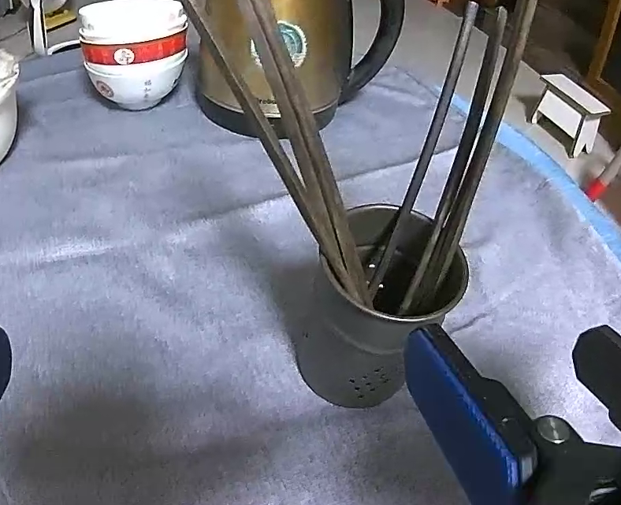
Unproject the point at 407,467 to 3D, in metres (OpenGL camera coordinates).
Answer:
(0.063, -0.128, -0.268)

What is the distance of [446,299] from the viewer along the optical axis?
25.0cm

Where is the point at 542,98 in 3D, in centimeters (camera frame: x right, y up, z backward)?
(100.8, 59.6, -180.6)

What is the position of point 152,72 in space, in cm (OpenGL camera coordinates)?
(-15.3, 17.9, -43.8)

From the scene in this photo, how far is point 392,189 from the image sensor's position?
44.6 centimetres

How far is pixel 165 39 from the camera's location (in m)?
0.427

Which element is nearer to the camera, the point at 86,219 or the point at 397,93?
the point at 86,219

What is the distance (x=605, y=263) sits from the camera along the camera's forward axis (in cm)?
39.4

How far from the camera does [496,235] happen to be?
42.5cm

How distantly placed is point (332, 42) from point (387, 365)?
0.321 metres

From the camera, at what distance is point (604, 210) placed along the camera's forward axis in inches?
59.31

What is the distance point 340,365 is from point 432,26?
2.807m

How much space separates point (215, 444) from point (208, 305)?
0.336 ft

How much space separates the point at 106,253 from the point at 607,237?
48.4cm

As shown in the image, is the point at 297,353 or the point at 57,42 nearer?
the point at 297,353

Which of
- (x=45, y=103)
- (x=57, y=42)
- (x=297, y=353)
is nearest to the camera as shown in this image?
(x=297, y=353)

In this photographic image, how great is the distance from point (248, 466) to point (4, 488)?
5.52 inches

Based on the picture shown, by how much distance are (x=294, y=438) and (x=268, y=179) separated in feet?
0.787

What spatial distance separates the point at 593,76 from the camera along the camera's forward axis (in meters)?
1.925

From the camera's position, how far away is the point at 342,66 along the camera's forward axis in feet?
1.566

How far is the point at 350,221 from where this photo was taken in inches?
10.54

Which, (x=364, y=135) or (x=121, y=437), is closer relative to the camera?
(x=121, y=437)

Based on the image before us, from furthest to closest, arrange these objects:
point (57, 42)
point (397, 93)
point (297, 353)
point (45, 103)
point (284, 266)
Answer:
point (57, 42) > point (397, 93) > point (45, 103) > point (284, 266) > point (297, 353)
